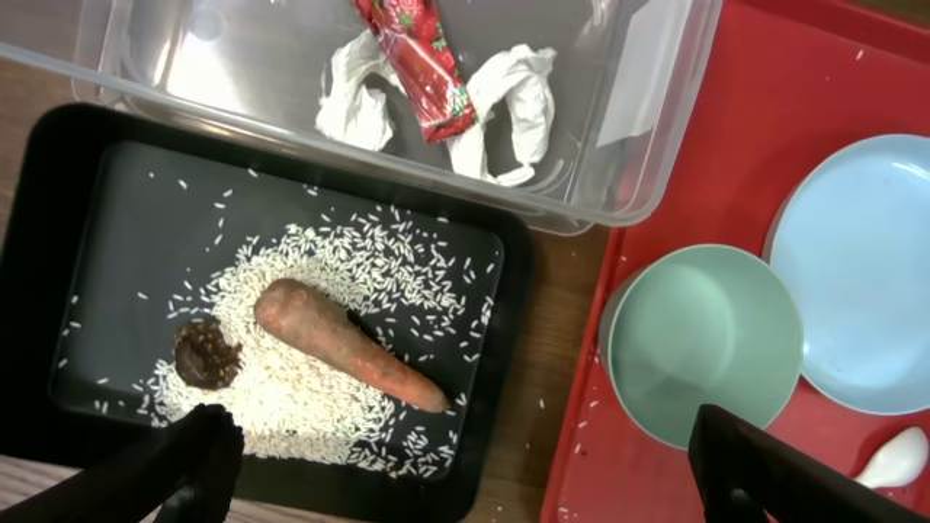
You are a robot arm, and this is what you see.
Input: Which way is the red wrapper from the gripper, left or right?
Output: Looks like left.
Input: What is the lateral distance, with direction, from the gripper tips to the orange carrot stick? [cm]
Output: My estimate is 6.5 centimeters left.
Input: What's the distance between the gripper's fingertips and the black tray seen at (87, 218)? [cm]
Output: Roughly 29.1 centimeters.
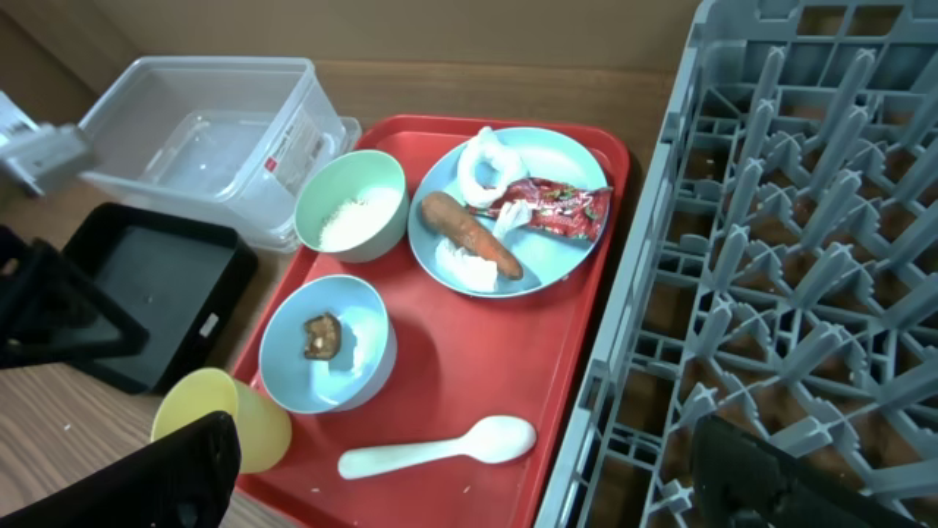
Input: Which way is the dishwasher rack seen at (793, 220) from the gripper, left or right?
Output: Looks like right.
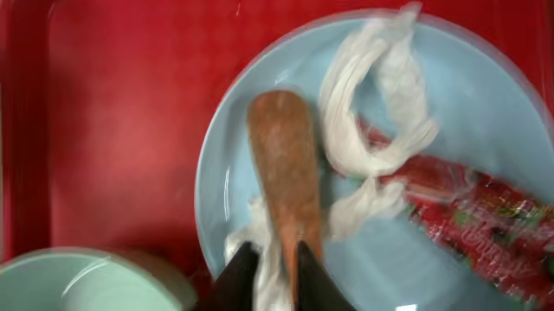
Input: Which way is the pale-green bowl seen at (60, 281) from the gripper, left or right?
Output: Looks like left.
